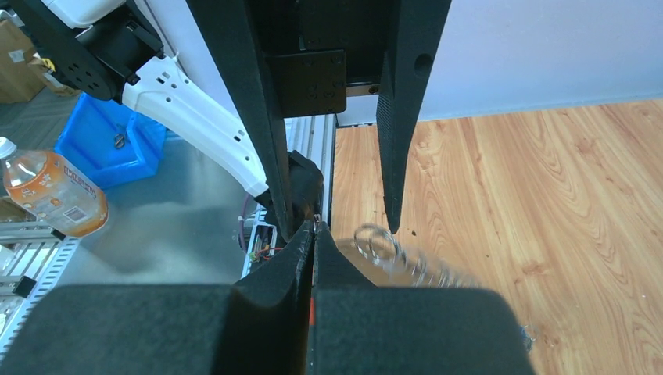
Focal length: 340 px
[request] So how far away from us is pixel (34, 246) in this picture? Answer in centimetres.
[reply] Roughly 63.0 cm.
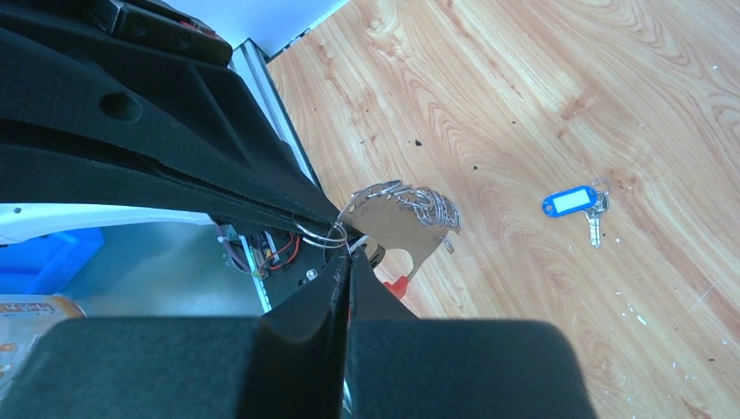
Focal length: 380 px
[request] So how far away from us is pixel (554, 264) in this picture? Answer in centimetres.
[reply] Roughly 35.4 cm.
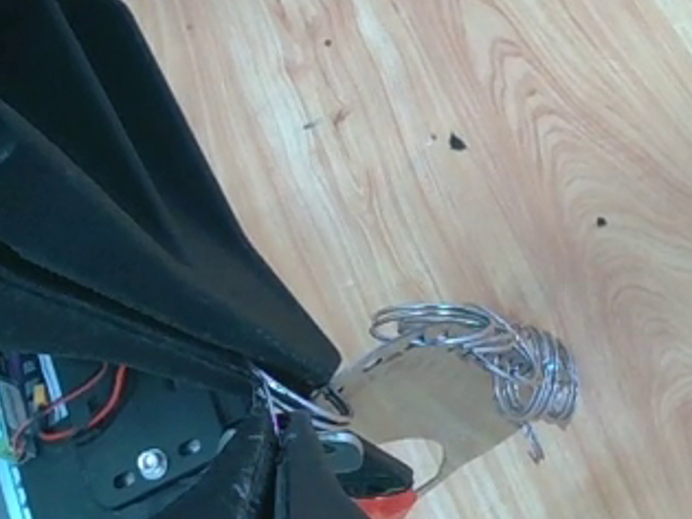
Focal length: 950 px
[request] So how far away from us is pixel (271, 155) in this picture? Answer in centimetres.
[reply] Roughly 45.5 cm.
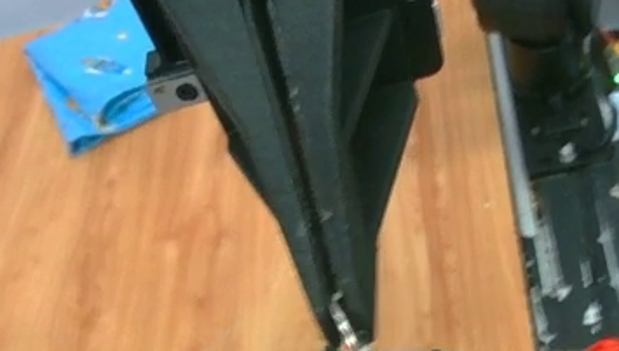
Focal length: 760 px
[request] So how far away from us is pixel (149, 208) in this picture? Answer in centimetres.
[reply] Roughly 70.5 cm.
